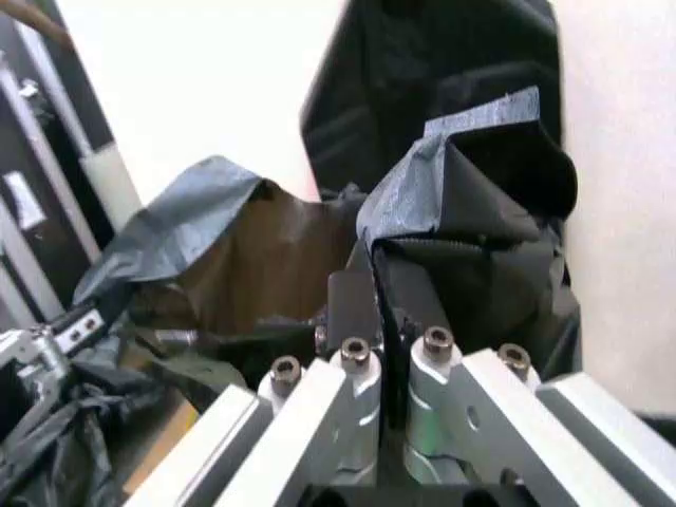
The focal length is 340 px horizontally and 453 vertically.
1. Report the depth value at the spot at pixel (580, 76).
36 cm
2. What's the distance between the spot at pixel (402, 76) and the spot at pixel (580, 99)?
19 cm
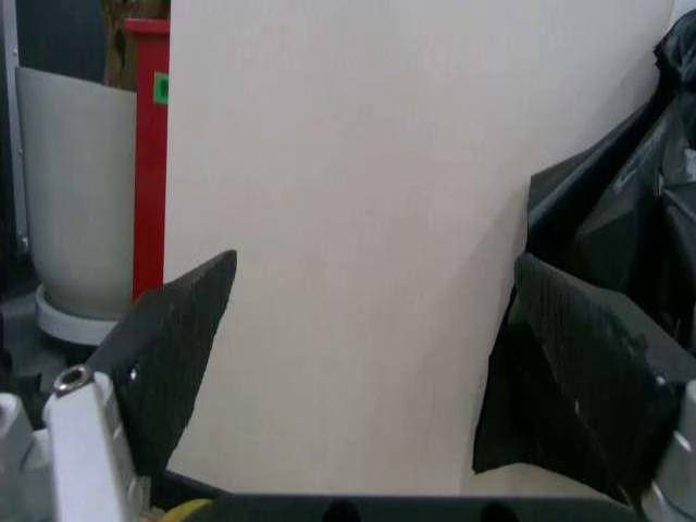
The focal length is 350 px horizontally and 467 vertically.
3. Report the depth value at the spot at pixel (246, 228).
49 cm
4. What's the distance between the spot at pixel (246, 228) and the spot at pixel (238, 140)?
9 cm
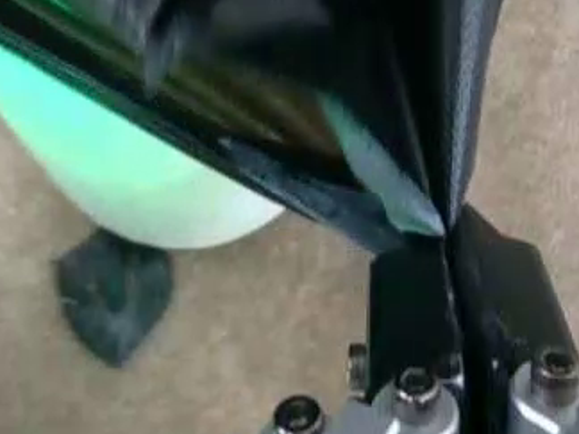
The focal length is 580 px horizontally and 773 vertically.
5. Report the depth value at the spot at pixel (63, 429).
34 cm
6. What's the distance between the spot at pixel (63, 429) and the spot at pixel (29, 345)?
4 cm
